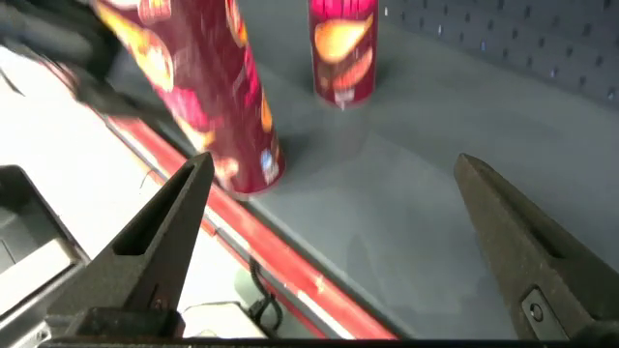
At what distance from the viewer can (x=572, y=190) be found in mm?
266

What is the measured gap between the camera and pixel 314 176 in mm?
293

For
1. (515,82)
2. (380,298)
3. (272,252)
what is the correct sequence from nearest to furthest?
(380,298) < (272,252) < (515,82)

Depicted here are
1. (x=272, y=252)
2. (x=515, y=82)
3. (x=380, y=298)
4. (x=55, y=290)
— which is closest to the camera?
(x=380, y=298)

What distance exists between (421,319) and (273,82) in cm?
28.0

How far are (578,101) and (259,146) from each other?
12.65 inches

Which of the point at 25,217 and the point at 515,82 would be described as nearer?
the point at 515,82

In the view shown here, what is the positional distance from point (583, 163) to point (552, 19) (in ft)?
0.444

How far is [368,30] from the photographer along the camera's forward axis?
255 mm

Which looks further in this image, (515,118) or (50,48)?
(515,118)

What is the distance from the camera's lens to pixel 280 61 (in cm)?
38.5

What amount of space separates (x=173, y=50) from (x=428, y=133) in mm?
240

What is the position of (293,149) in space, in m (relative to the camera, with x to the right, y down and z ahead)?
(-0.013, -0.026, 0.313)

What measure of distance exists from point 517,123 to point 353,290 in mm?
228

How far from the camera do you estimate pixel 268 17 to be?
1.432 feet

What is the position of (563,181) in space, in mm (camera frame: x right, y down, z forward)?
(221, 5, 271)

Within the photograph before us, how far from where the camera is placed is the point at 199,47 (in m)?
0.152

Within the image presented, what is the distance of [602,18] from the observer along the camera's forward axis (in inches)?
10.58

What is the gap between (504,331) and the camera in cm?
21.7

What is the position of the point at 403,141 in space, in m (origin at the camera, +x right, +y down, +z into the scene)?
(0.093, -0.033, 0.304)

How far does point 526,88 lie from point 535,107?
0.087 ft

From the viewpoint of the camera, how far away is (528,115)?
31.0 centimetres

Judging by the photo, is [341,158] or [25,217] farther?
[25,217]
